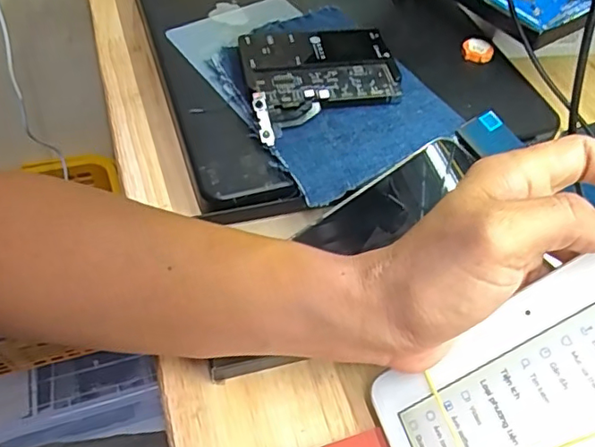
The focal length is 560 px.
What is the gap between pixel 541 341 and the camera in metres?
0.23

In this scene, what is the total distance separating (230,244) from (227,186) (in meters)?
0.10

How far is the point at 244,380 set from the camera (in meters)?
0.28

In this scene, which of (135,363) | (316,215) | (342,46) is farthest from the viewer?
(135,363)

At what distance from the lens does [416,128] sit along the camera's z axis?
36.6 centimetres

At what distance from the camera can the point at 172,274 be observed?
0.24 metres

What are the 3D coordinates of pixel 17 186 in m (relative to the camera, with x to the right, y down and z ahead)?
(-0.130, -0.017, 0.266)

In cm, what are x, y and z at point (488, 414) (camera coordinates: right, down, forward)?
(8.1, 8.1, 23.4)

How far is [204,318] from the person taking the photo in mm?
242

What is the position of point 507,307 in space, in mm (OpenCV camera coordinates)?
(92, 37, 242)

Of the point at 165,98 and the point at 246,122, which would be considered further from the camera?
the point at 165,98

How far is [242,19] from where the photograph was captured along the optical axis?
44.0 cm

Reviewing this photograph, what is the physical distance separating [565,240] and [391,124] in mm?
182

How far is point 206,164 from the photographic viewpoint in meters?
0.34

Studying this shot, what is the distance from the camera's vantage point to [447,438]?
0.791 feet

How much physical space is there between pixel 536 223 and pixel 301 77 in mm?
223

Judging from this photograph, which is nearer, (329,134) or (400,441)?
(400,441)

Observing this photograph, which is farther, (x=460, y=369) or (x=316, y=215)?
(x=316, y=215)

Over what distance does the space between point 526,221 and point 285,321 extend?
4.05 inches

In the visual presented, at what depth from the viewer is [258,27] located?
0.43 m

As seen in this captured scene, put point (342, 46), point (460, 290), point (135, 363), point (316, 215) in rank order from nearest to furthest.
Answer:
point (460, 290) → point (316, 215) → point (342, 46) → point (135, 363)

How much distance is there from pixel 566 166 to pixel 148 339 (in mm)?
199

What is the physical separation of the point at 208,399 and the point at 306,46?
0.25 meters
